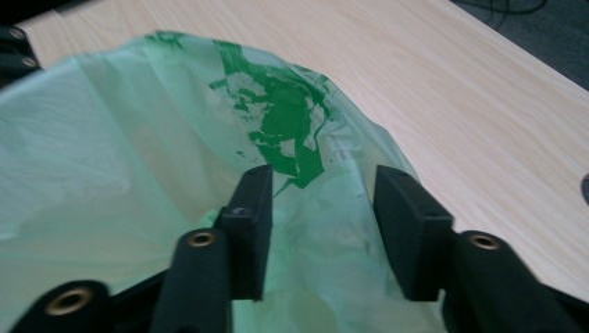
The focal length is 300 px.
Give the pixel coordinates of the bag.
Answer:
(285, 128)

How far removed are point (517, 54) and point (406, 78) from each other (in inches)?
4.94

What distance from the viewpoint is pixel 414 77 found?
31.4cm

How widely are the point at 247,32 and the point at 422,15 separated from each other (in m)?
0.208

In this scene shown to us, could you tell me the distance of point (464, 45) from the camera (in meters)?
0.330

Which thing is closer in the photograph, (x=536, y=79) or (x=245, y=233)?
(x=245, y=233)

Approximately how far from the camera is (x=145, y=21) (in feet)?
1.235

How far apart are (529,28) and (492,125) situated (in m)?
1.355

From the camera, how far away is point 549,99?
0.294m

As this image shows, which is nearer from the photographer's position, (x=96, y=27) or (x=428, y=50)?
(x=428, y=50)

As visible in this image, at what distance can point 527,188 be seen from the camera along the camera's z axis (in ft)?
0.841

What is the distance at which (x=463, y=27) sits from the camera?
1.122ft

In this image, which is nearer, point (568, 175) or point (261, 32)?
point (568, 175)

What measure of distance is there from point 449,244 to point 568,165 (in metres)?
0.283

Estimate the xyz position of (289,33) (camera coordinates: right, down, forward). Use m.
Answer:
(-0.004, -0.157, 0.352)

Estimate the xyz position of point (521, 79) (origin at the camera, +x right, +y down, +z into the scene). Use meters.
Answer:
(0.234, -0.090, 0.306)

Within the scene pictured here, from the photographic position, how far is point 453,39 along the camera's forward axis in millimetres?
334

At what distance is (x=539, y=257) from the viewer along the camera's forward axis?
0.760 ft
